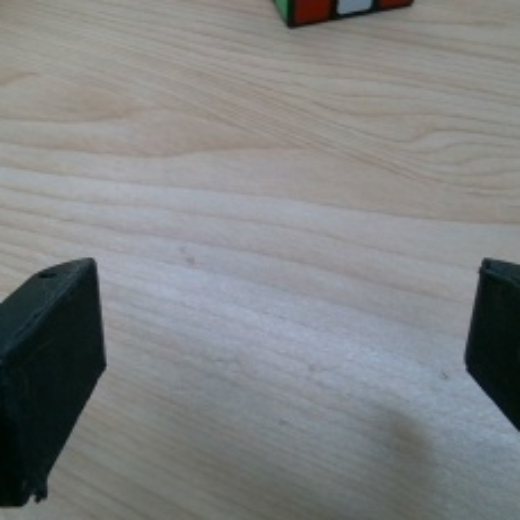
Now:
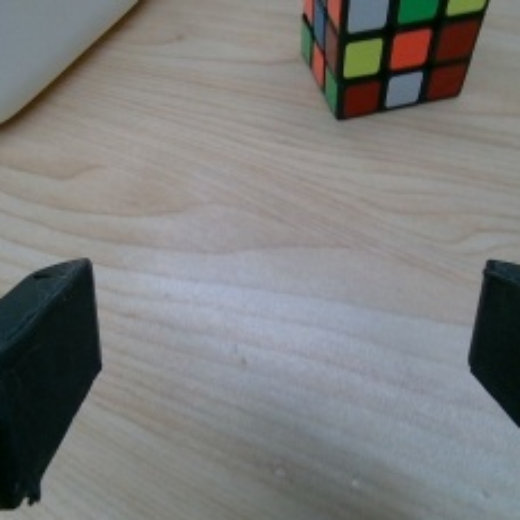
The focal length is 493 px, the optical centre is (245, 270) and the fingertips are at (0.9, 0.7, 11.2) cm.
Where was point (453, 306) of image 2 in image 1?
[409, 200]
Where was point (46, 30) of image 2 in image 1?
out of view
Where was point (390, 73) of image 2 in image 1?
out of view
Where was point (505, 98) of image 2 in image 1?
[457, 8]
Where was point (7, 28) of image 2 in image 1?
out of view
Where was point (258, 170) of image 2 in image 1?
[206, 76]
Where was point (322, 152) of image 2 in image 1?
[273, 59]
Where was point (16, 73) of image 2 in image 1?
out of view
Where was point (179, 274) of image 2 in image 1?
[121, 177]
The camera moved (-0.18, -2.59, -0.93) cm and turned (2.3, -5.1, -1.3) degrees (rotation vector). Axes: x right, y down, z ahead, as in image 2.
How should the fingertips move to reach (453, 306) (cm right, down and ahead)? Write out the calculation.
Match in image 1: (409, 200)
Lens distortion: small
Without the rotation = (409, 200) rotated by (-2.3, 5.1, 1.3) degrees = (460, 222)
Shift in y = 222 - 306 = -84 px
Pixels from centre = 222 - 270 = -48 px
Depth = (focal length * move down - pixels from centre * move ahead) / shift = (493 * (-2.59) - (-48) * (-0.93)) / (-84) = (-1276.87 - 44.64) / (-84) = -1321.51 / (-84) = 15.7 cm
Right of the camera = (x - centre x) * depth / focal length = (453 - 245) * 15.7 / 493 = 6.6 cm
Down from the camera = (y - centre y) * depth / focal length = (306 - 270) * 15.7 / 493 = 1.1 cm
From the fingertips = (right, down, depth) - fingertips = (6.6, 1.1, 15.7) - (0.9, 0.7, 11.2) = (5.7, 0.4, 4.5) cm
Between the fingers? no
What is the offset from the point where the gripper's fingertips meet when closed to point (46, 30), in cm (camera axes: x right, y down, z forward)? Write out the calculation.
Match in image 1: out of view, so can't triangulate
Depth by eye ≈ 21.4 cm
Right of the camera = (x - centre x) * depth / focal length = (46 - 245) * 21.4 / 493 = -8.6 cm
Down from the camera = (y - centre y) * depth / focal length = (30 - 270) * 21.4 / 493 = -10.4 cm
From the fingertips = (right, down, depth) - fingertips = (-8.6, -10.4, 21.4) - (0.9, 0.7, 11.2) = (-9.5, -11.1, 10.2) cm
Between the fingers? no
